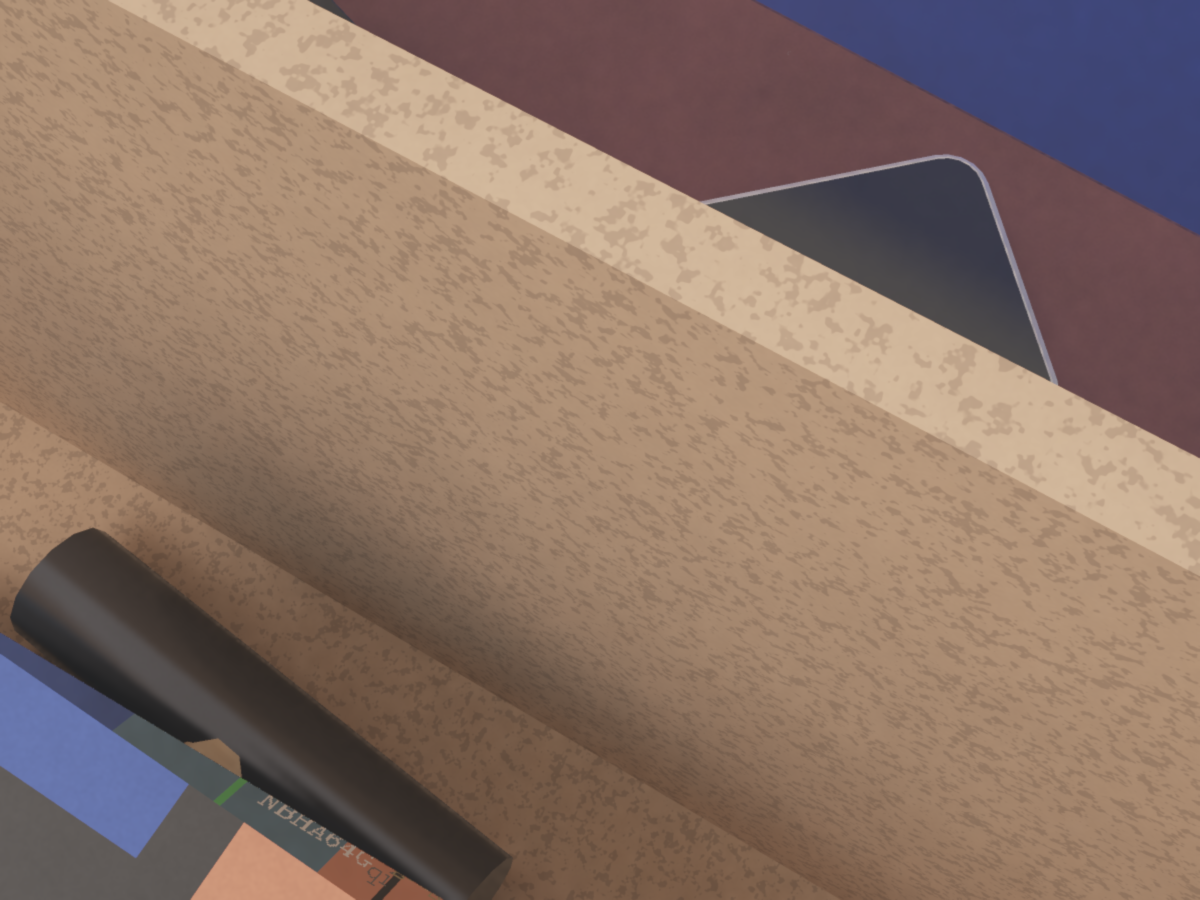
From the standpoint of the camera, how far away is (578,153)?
0.177m

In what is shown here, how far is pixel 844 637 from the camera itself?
0.226 m

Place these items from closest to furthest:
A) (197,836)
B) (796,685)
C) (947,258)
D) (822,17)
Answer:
1. (197,836)
2. (796,685)
3. (947,258)
4. (822,17)

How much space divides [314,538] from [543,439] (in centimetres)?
13.1

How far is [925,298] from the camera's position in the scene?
40.6 centimetres

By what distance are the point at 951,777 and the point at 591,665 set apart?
0.257 ft

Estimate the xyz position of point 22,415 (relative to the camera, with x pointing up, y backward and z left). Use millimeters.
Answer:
(8, -403, 129)

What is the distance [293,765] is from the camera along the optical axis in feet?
1.136

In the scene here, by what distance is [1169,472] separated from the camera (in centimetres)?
16.3

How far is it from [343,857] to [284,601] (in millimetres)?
73

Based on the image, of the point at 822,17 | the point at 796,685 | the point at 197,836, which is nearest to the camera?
the point at 197,836

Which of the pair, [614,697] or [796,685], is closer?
[796,685]

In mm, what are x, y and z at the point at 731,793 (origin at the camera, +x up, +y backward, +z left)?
(-64, -335, -24)

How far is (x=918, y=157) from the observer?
0.431 m

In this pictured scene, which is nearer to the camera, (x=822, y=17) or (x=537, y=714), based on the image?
(x=537, y=714)

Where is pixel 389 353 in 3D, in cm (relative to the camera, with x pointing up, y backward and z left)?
(1.2, -22.9, 2.7)

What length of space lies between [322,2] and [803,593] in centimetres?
22.0

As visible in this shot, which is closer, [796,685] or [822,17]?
[796,685]

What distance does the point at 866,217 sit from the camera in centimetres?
41.4

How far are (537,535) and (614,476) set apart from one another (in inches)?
1.66

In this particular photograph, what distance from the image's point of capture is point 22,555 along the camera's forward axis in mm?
391

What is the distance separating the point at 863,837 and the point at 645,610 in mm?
72

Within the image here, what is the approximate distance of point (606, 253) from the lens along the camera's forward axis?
0.565 ft
